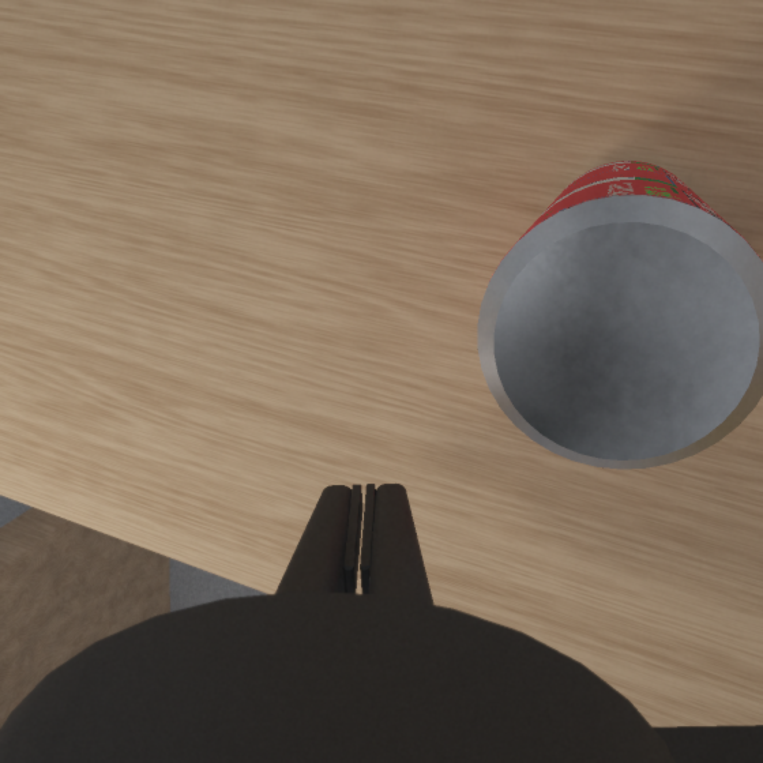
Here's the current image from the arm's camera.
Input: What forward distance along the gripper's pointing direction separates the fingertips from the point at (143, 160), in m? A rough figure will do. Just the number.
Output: 0.18
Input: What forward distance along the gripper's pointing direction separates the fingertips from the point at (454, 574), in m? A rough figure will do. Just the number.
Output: 0.13
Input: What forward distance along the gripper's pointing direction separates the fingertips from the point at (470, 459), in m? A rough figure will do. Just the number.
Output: 0.13
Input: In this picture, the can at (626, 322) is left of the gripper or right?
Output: right
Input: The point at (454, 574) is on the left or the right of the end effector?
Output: right
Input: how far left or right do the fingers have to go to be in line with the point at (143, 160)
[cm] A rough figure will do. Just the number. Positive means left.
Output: 11
